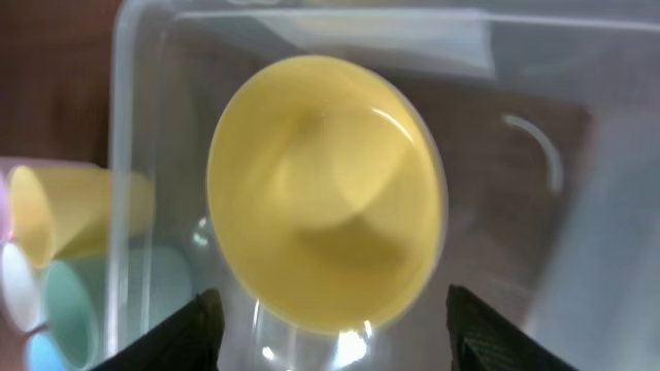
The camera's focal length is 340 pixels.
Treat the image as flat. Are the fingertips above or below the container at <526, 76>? Below
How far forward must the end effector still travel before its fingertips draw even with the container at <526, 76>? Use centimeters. 8.4 cm
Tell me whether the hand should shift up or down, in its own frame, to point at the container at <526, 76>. Up
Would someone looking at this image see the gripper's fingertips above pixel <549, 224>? No
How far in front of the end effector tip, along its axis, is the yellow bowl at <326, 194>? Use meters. 0.101 m
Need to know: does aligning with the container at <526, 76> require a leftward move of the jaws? No
